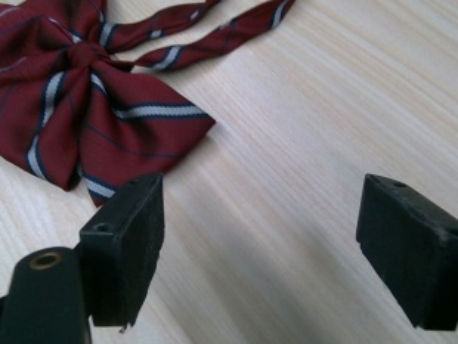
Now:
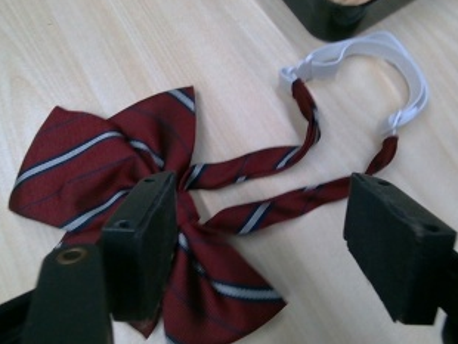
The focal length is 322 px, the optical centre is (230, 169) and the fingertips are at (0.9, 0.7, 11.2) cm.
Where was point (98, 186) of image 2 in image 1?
[0, 51]
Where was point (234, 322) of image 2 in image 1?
[164, 147]
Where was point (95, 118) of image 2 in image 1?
out of view
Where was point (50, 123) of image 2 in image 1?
out of view
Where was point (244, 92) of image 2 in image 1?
out of view
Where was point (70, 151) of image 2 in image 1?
out of view
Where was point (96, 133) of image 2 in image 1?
out of view
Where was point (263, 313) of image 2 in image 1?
[194, 131]
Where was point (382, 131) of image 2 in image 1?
out of view
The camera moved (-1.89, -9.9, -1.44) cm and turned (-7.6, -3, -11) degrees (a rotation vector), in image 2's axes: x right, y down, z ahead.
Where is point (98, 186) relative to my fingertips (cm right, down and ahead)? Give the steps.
Same point in image 1: (0, 51)
Lens distortion: small
With the camera's turn undone = (0, 51) rotated by (7.6, 3, 11) degrees = (41, -38)
Shift in y = -38 - 186 = -224 px
Pixels from centre = -38 - 169 = -207 px
Depth = (focal length * move down - pixels from centre * move ahead) / shift = (322 * (-9.9) - (-207) * (-1.44)) / (-224) = (-3187.8 - 298.08) / (-224) = -3485.88 / (-224) = 15.6 cm
Right of the camera = (x - centre x) * depth / focal length = (98 - 230) * 15.6 / 322 = -6.4 cm
Down from the camera = (y - centre y) * depth / focal length = (186 - 169) * 15.6 / 322 = 0.8 cm
Offset = (right, down, depth) - fingertips = (-6.4, 0.8, 15.6) - (0.9, 0.7, 11.2) = (-7.3, 0.1, 4.4) cm
Between the fingers? no
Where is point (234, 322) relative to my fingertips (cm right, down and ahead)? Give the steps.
Same point in image 1: (164, 147)
Lens distortion: small
With the camera's turn undone = (164, 147) rotated by (7.6, 3, 11) degrees = (190, 93)
Shift in y = 93 - 322 = -229 px
Pixels from centre = 93 - 169 = -76 px
Depth = (focal length * move down - pixels from centre * move ahead) / shift = (322 * (-9.9) - (-76) * (-1.44)) / (-229) = (-3187.8 - 109.44) / (-229) = -3297.24 / (-229) = 14.4 cm
Right of the camera = (x - centre x) * depth / focal length = (234 - 230) * 14.4 / 322 = 0.2 cm
Down from the camera = (y - centre y) * depth / focal length = (322 - 169) * 14.4 / 322 = 6.8 cm
Offset = (right, down, depth) - fingertips = (0.2, 6.8, 14.4) - (0.9, 0.7, 11.2) = (-0.7, 6.1, 3.2) cm
Between the fingers? no
